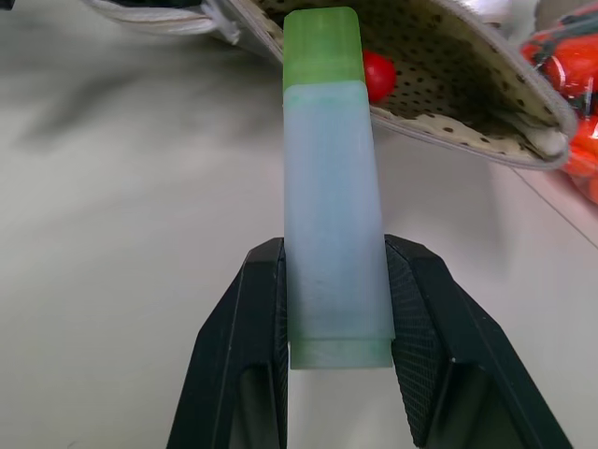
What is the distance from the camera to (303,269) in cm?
8.3

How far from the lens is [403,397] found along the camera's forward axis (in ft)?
0.249

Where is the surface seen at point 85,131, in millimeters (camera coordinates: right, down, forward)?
(-96, -43, 169)

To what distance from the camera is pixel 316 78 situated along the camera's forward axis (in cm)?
10.0

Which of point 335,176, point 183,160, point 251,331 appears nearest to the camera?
point 251,331

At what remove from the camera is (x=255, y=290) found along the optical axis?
69 millimetres

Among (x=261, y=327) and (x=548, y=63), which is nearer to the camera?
(x=261, y=327)

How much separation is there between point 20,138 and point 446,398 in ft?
0.610

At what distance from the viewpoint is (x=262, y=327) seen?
2.47 inches

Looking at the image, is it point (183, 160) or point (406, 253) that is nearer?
point (406, 253)

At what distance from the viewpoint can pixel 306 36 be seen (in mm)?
105

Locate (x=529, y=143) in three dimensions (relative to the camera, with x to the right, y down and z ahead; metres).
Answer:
(0.085, -0.029, 0.131)

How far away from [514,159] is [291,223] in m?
0.091

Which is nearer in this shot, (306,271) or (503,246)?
(306,271)

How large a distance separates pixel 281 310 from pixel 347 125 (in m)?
0.051

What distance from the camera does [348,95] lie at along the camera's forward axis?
0.098 metres

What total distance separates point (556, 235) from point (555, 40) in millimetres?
126

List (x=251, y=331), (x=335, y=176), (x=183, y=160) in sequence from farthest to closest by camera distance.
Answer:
(x=183, y=160) > (x=335, y=176) > (x=251, y=331)

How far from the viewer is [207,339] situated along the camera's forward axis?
6.3 cm

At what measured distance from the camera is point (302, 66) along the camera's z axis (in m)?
0.102

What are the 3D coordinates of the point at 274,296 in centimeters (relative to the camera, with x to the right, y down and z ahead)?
(-0.4, 1.3, 6.8)

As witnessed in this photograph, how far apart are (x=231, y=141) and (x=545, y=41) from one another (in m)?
0.217
